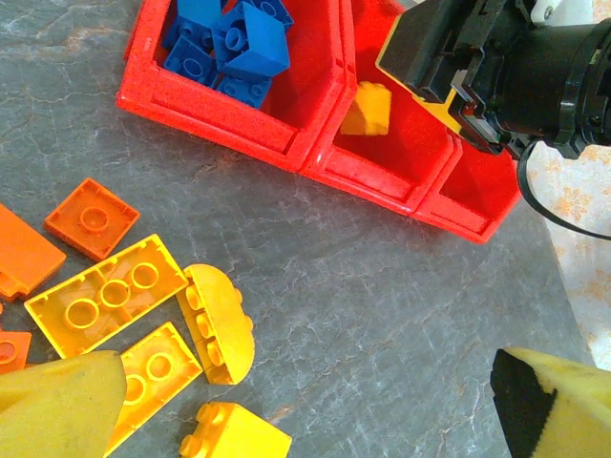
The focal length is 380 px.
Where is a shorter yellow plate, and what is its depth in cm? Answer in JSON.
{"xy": [154, 366], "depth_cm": 18.6}
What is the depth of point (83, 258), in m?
0.190
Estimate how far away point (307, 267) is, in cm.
27.8
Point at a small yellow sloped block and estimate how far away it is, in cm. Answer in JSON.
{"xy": [234, 434], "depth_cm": 17.7}
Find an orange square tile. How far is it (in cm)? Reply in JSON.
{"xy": [92, 218], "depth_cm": 19.1}
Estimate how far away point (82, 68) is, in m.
0.222
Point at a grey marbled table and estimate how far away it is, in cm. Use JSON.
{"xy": [382, 287], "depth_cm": 32.0}
